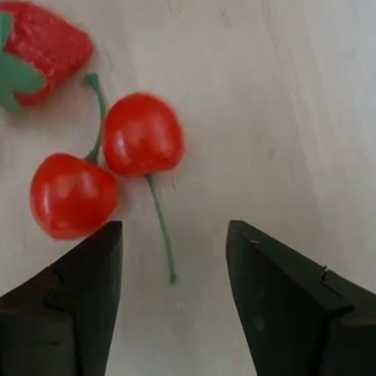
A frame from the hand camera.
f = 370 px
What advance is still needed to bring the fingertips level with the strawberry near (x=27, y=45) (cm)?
1.1
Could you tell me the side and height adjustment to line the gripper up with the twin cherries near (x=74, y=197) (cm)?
left by 2.9; up by 1.4
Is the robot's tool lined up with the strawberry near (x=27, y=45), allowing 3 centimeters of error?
No.
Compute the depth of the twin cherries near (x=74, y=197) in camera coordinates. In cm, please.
10.3
